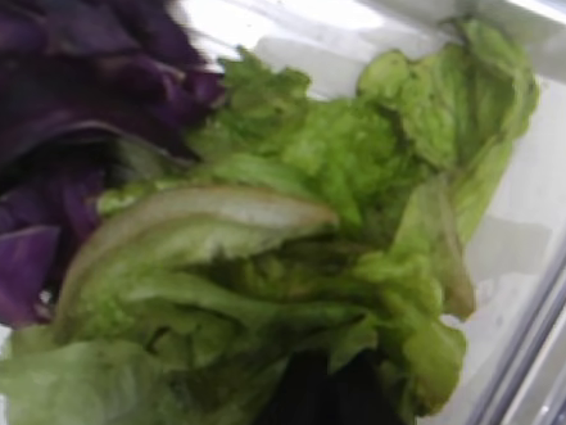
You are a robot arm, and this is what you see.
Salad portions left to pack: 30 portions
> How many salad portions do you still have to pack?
30 portions
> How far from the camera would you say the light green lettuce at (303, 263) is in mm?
Approximately 110mm.
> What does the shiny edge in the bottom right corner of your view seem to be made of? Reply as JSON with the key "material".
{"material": "metal"}
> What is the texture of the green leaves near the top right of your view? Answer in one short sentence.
They look crinkled and ruffled.
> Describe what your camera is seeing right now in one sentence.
A slightly blurry close-up shows green lettuce leaves beside pieces of purple cabbage on a pale surface, with a dark shape at the bottom edge.
